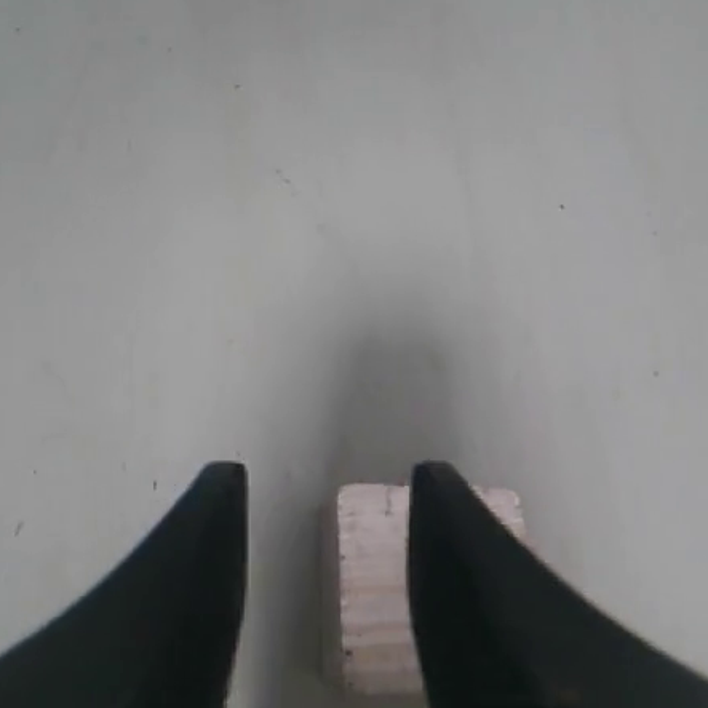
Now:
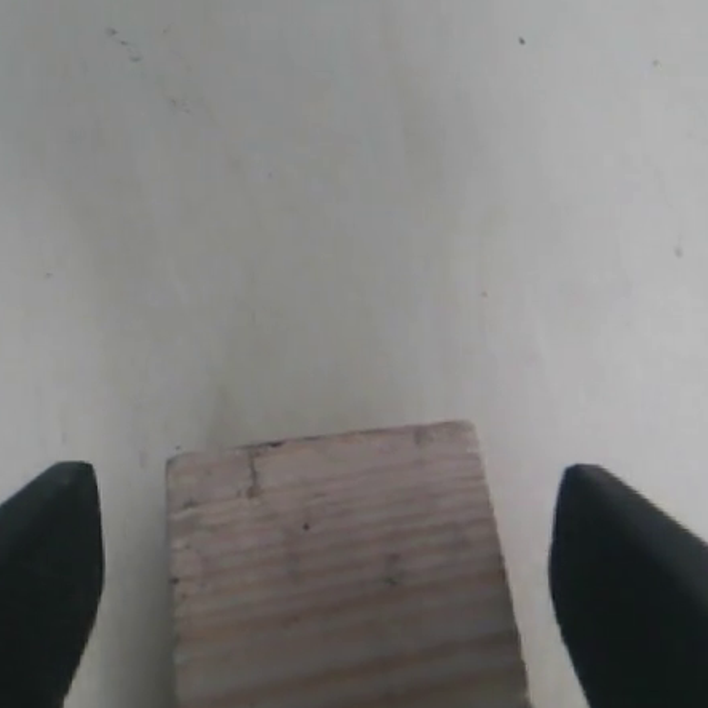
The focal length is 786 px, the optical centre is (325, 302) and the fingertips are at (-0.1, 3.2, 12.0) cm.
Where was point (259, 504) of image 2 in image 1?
[391, 519]
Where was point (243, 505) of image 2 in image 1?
[382, 519]
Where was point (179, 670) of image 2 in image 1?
[343, 608]
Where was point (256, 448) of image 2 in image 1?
[389, 486]
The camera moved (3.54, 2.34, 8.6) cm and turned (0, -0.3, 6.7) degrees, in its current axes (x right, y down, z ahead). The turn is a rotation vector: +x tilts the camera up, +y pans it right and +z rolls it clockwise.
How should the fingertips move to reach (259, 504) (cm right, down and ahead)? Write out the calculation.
Match in image 1: (391, 519)
Lens distortion: small
Without the rotation = (391, 519) rotated by (0, 0.3, -6.7) degrees = (420, 510)
Shift in x = 420 - 259 = 161 px
Pixels from centre = 420 - 325 = 95 px
Depth = (focal length * move right - pixels from centre * move ahead) / shift = (786 * 3.54 - 95 * 8.6) / 161 = (2782.44 - 817) / 161 = 1965.44 / 161 = 12.2 cm
Right of the camera = (x - centre x) * depth / focal length = (259 - 325) * 12.2 / 786 = -1.0 cm
Down from the camera = (y - centre y) * depth / focal length = (504 - 302) * 12.2 / 786 = 3.1 cm
Offset = (right, down, depth) - fingertips = (-1.0, 3.1, 12.2) - (-0.1, 3.2, 12.0) = (-0.9, -0.1, 0.2) cm
Between the fingers? yes
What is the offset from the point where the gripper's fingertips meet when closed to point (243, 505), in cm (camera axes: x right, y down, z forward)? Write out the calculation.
Match in image 1: (382, 519)
Lens distortion: small
Without the rotation = (382, 519) rotated by (0, 0.3, -6.7) degrees = (411, 511)
Shift in x = 411 - 243 = 168 px
Pixels from centre = 411 - 325 = 86 px
Depth = (focal length * move right - pixels from centre * move ahead) / shift = (786 * 3.54 - 86 * 8.6) / 168 = (2782.44 - 739.6) / 168 = 2042.84 / 168 = 12.2 cm
Right of the camera = (x - centre x) * depth / focal length = (243 - 325) * 12.2 / 786 = -1.3 cm
Down from the camera = (y - centre y) * depth / focal length = (505 - 302) * 12.2 / 786 = 3.2 cm
Offset = (right, down, depth) - fingertips = (-1.3, 3.2, 12.2) - (-0.1, 3.2, 12.0) = (-1.2, 0.0, 0.2) cm
Between the fingers? yes
